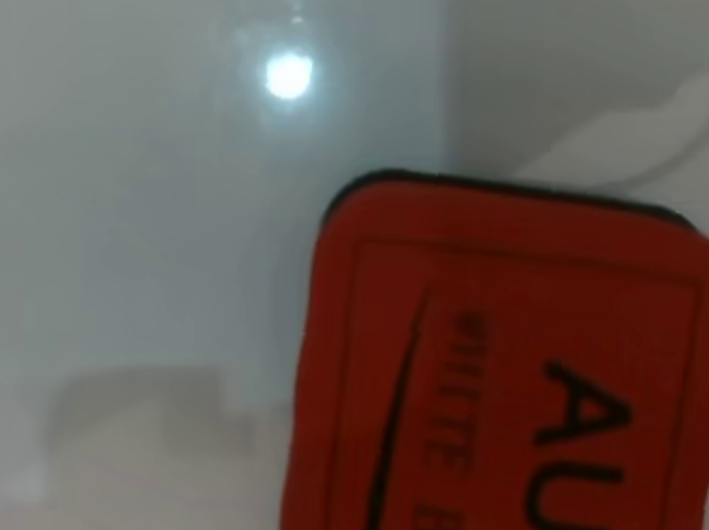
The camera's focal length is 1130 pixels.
What distance separates the eraser located at [494, 488] from the camera? Give it in m.
Answer: Roughly 0.156 m.
Camera-to-point [309, 28] range? Give it in m.
Answer: I'd say 0.166 m.
Looking at this photo, what's the depth of point [32, 102]? Give it in m.
Answer: 0.169 m, roughly.
Find the distance between point [605, 288] and the camera. Give it in m.
Answer: It's roughly 0.153 m from the lens.
Please tell me the depth of point [617, 32] as seen from the camera. Give it in m.
Answer: The camera is 0.164 m from point [617, 32].
How far away from the viewer does point [147, 104] sit? Give it in m.
Answer: 0.168 m from the camera.
